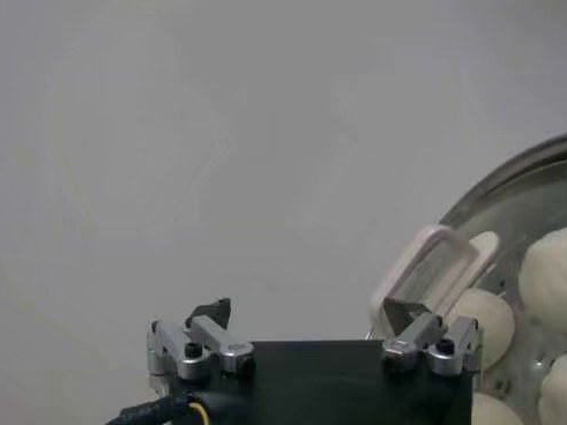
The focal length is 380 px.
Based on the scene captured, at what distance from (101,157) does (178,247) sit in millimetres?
180

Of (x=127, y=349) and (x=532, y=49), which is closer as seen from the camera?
(x=127, y=349)

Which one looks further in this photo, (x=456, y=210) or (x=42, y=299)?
(x=42, y=299)

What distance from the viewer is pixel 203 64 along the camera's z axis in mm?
596

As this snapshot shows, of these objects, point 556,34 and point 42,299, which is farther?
point 556,34

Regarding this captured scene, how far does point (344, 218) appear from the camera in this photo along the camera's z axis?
0.61m

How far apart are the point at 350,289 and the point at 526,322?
0.31 metres

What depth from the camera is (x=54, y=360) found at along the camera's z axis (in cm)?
56.5

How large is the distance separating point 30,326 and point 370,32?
0.70m

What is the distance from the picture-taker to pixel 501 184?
332 mm

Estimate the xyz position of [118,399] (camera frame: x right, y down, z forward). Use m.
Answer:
(-0.250, 0.282, 0.570)

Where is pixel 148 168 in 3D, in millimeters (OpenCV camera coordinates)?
(-207, -68, 584)

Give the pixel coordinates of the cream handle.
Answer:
(431, 271)

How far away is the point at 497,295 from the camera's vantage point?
348mm

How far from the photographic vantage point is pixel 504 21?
2.103ft

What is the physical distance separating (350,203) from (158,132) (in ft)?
1.05

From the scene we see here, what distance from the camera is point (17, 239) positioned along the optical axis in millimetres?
563

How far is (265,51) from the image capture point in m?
0.61
